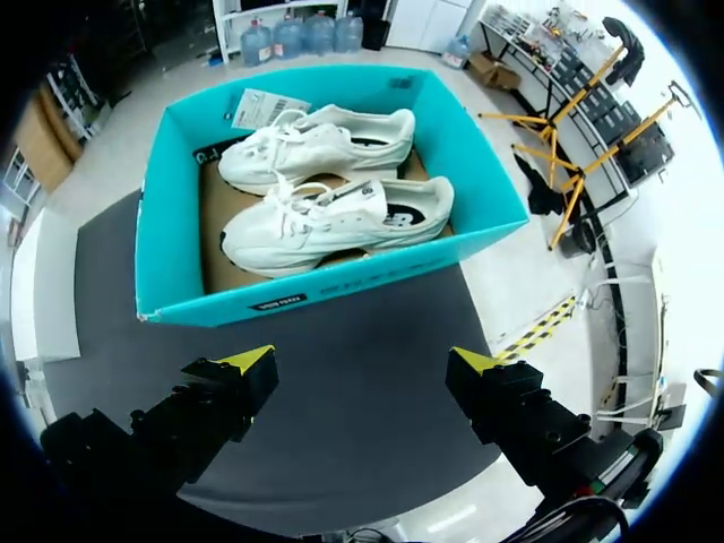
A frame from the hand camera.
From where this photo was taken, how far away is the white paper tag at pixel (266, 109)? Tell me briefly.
Roughly 0.279 metres.
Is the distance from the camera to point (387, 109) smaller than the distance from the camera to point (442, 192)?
No.
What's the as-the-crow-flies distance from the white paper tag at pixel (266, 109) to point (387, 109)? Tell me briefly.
Roughly 0.203 metres.
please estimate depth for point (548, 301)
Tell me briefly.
It's 1.287 metres away.
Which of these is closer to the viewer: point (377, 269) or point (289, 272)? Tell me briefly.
Point (377, 269) is closer to the camera.
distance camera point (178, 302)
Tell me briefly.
Around 0.204 metres.
